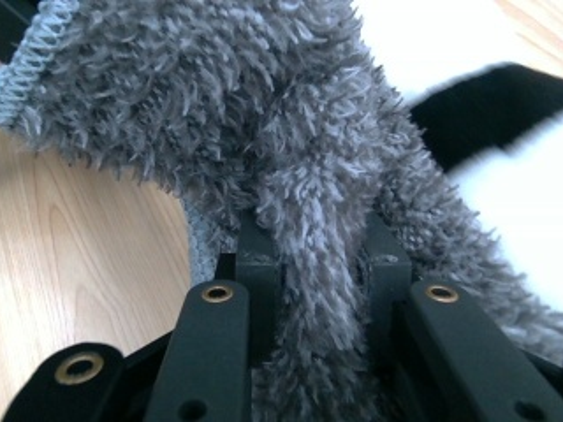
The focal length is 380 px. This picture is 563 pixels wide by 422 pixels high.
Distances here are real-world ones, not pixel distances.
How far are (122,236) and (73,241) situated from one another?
3.1 cm

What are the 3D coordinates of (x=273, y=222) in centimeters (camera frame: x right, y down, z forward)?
(-0.2, 0.2, 8.4)

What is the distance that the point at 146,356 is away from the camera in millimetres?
66

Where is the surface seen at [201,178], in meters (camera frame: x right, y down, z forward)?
(-0.020, -0.008, 0.093)

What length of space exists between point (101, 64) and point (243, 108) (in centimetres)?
3.2

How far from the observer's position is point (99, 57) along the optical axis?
0.263ft

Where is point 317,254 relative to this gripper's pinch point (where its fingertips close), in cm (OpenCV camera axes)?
(0.0, 0.2, -3.5)

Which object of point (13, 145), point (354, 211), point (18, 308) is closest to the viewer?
point (354, 211)

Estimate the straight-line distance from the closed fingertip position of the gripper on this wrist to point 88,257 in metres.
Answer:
0.165

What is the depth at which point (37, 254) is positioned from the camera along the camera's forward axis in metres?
0.226

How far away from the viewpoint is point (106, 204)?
9.31 inches

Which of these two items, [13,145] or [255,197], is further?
[13,145]

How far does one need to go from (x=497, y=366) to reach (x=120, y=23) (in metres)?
0.092

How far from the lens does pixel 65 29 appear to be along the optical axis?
7.8 centimetres

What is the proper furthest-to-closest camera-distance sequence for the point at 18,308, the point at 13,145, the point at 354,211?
1. the point at 13,145
2. the point at 18,308
3. the point at 354,211

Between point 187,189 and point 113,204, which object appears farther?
point 113,204

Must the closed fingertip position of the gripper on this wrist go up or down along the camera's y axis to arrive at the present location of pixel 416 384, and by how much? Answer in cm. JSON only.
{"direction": "down", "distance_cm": 2.4}

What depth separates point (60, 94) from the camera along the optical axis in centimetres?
8.2

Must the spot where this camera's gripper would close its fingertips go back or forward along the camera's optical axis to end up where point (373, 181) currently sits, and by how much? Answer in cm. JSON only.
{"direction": "back", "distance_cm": 2.8}

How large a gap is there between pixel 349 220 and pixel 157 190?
0.182 m

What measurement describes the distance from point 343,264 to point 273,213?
19mm

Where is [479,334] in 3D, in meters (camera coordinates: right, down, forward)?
(0.031, 0.020, 0.061)

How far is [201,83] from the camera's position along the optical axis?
83 millimetres

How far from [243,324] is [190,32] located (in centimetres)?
6.0

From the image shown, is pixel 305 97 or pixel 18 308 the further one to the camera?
pixel 18 308

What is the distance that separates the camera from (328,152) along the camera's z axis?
0.082 metres

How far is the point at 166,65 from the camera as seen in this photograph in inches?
3.20
